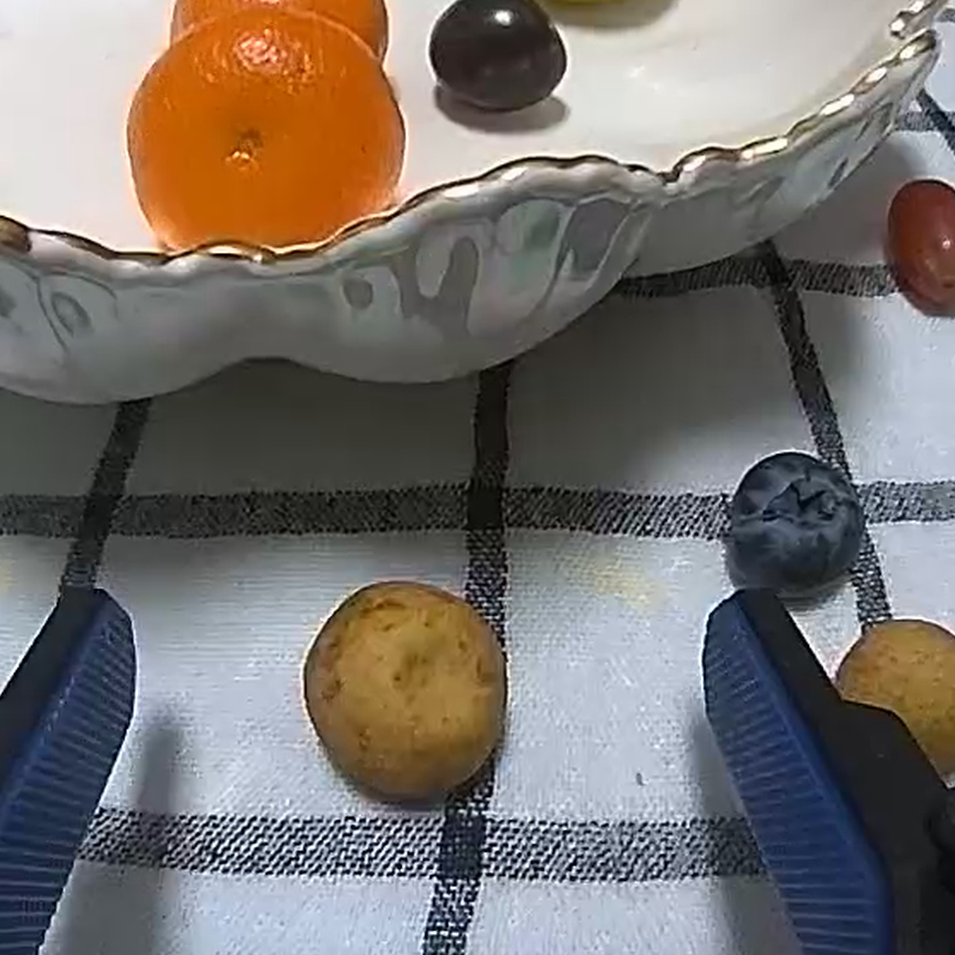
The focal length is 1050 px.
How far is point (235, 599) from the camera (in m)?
0.150
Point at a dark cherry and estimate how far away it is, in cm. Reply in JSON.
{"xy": [493, 48], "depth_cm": 20.3}
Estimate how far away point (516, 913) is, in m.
0.117
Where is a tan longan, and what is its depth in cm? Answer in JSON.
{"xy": [406, 687], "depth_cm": 11.9}
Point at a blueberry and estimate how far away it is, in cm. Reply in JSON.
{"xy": [794, 521], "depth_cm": 14.2}
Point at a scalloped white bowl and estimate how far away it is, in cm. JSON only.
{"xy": [156, 298], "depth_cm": 11.2}
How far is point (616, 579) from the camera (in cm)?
15.1
